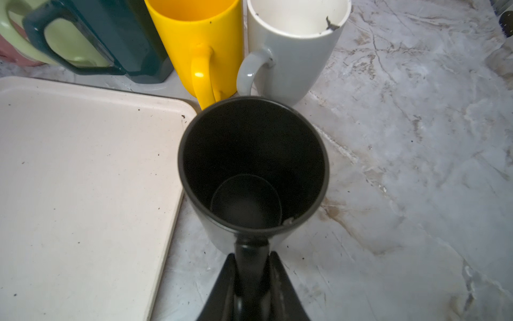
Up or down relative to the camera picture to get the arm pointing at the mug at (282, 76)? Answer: Up, in its own frame.
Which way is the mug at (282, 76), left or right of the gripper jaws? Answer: My answer: right.
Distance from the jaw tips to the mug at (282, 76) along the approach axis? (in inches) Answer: Roughly 4.3in.
